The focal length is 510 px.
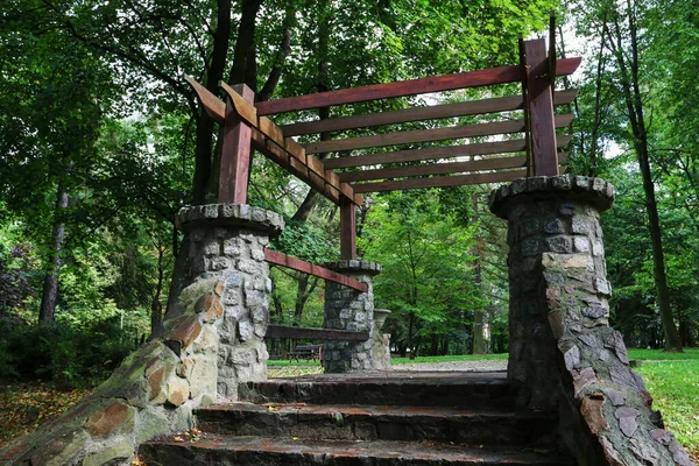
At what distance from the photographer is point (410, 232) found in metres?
16.3

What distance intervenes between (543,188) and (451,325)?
68.2 ft

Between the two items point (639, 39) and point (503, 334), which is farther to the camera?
point (503, 334)

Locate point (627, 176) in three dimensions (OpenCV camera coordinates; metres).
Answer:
(11.43, -2.32, 20.92)

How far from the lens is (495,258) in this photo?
73.9ft

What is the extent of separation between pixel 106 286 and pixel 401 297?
32.3 ft

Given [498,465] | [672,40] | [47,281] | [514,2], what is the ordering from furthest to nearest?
[47,281], [672,40], [514,2], [498,465]

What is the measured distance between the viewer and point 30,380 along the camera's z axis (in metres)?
9.49

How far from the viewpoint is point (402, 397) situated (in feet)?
12.0

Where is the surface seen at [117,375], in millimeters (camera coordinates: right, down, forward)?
(-1541, 946, 3373)

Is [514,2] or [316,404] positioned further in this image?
[514,2]

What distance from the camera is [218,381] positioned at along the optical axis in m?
4.07

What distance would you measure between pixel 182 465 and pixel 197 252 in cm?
172

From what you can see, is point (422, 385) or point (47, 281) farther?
point (47, 281)

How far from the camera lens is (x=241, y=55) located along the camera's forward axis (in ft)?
26.2

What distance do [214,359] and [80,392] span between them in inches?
213

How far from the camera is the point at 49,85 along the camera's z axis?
26.8 feet

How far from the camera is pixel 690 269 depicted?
17766 mm

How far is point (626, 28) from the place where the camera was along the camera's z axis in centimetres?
1504

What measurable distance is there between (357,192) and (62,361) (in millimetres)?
5998

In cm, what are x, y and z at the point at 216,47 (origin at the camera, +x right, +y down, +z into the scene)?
(-219, -305, 835)

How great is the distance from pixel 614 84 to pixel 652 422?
1466cm

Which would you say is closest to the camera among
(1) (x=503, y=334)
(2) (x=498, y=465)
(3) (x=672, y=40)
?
(2) (x=498, y=465)
